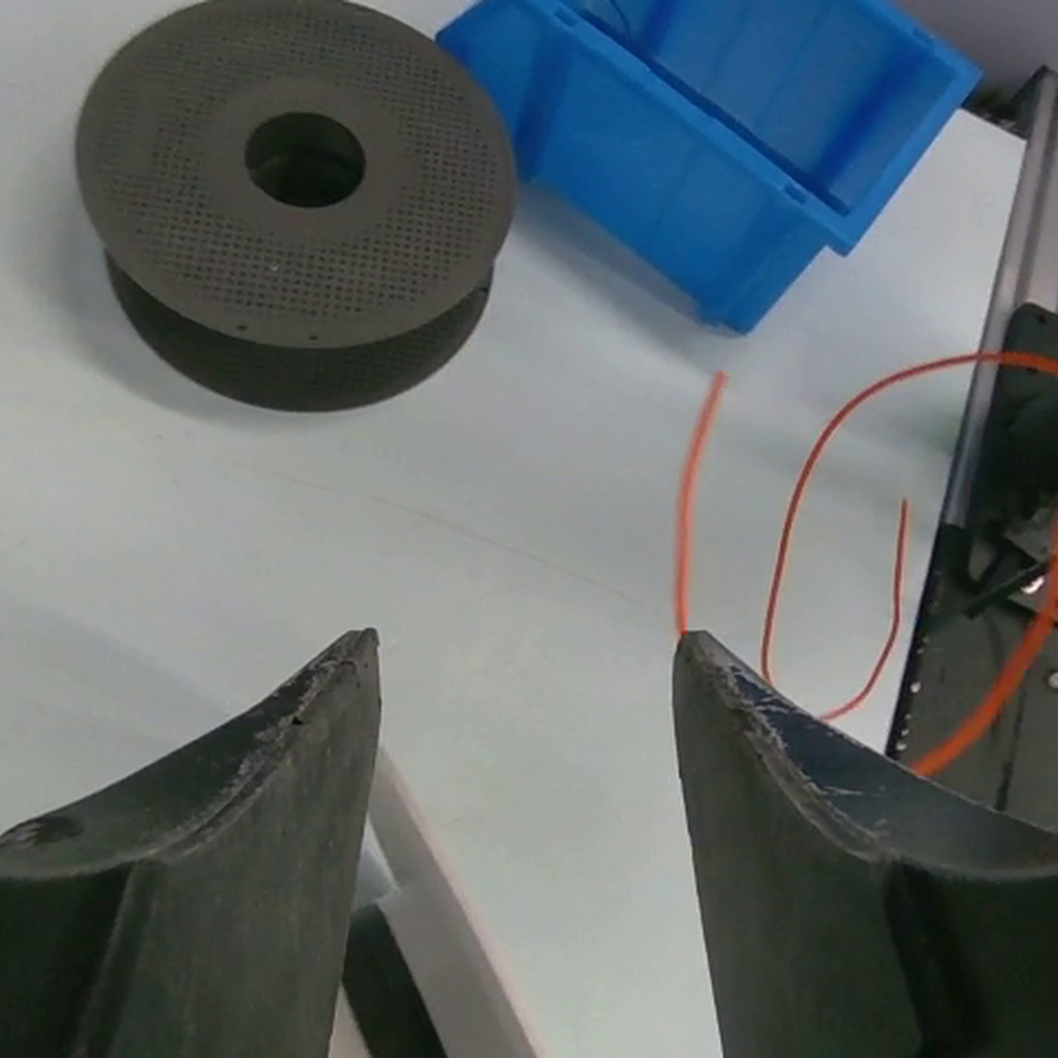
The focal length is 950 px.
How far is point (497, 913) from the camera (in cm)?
41.0
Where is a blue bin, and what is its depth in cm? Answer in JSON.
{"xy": [752, 78], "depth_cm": 55.9}
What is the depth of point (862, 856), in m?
0.063
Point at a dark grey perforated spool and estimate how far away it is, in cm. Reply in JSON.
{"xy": [292, 142], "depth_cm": 46.0}
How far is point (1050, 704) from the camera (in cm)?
49.6
